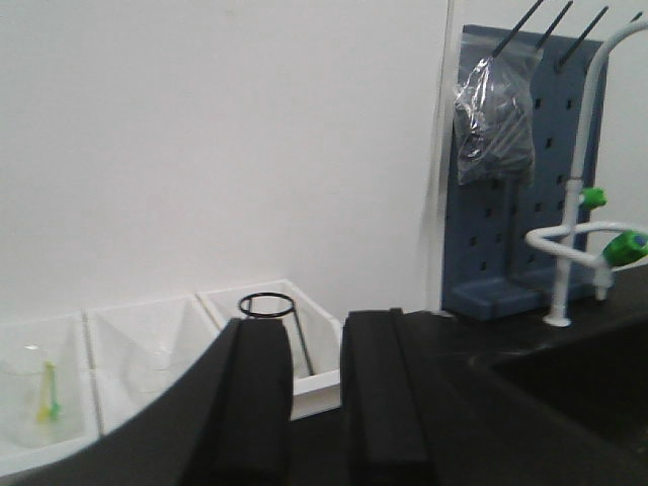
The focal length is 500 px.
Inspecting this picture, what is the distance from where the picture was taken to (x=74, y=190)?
2.205 feet

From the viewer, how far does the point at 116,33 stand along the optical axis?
2.139 feet

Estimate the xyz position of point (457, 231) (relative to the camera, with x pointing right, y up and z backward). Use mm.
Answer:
(278, -19, -966)

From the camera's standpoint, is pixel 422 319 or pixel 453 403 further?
pixel 422 319

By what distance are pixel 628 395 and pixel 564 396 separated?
206mm

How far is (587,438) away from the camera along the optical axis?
63.6 cm

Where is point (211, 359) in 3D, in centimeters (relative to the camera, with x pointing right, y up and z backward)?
(-1.9, -2.6, -9.5)

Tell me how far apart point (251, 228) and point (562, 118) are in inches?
26.93

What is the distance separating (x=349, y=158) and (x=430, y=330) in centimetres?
35.2

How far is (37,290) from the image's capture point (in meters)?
0.68

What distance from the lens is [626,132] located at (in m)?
1.17

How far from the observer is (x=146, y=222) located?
0.72 metres

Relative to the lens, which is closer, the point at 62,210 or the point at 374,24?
the point at 62,210

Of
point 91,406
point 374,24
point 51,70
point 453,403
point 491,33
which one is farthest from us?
point 491,33

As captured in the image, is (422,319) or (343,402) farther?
(422,319)

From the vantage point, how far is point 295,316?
72.4 cm

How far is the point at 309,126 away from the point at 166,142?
227 millimetres

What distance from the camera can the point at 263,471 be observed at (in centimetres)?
7.6

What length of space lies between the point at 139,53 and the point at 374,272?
21.31 inches

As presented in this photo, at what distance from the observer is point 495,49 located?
35.12 inches

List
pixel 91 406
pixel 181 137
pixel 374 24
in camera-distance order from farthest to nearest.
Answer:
pixel 374 24
pixel 181 137
pixel 91 406

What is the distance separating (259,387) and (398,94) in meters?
0.83

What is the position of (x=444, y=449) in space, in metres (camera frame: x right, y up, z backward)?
(0.019, -0.032, -0.071)
